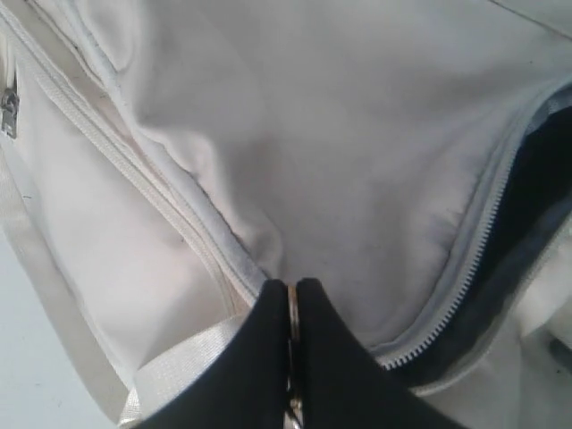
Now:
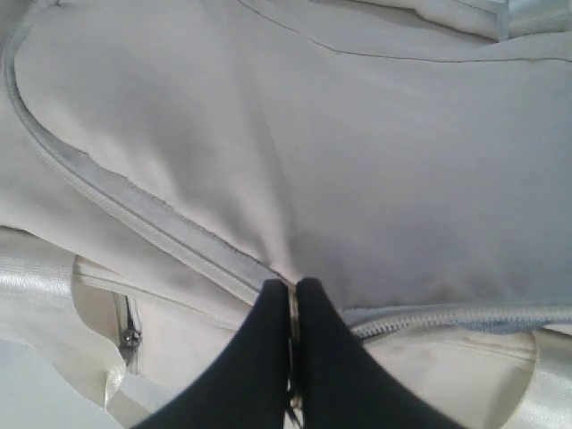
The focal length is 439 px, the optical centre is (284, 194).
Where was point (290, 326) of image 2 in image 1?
on the gripper
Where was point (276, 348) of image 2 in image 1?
on the gripper
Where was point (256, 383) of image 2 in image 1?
on the gripper
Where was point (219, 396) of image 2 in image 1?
on the gripper
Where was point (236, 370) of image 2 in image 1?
on the gripper
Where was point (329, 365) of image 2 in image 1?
on the gripper
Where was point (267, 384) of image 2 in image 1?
on the gripper
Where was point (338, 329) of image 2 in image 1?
on the gripper
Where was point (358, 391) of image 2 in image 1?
on the gripper
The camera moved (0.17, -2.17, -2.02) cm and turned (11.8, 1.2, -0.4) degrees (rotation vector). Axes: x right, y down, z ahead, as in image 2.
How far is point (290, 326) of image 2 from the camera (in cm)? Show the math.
Same point in image 1: it moves with the camera, so can't triangulate
Estimated depth ≈ 9.7 cm
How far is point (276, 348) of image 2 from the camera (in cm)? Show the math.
Same point in image 1: it moves with the camera, so can't triangulate
Estimated depth ≈ 8.4 cm
